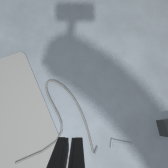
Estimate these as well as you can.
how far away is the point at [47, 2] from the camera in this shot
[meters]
0.359 m.
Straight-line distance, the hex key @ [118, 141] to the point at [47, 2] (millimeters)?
331 mm.
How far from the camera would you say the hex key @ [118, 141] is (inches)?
11.9 in.
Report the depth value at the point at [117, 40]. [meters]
0.361 m.
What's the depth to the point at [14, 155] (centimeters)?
27.3 cm.
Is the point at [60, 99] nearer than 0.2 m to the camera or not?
Nope.
